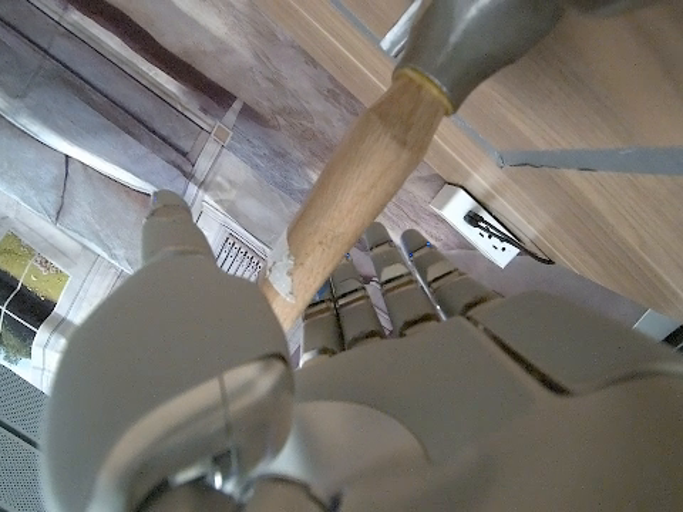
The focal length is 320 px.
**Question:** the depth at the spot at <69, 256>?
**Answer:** 57.2cm.

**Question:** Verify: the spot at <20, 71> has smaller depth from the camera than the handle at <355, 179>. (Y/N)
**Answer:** N.

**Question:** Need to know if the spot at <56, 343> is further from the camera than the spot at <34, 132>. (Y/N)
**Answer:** Y.

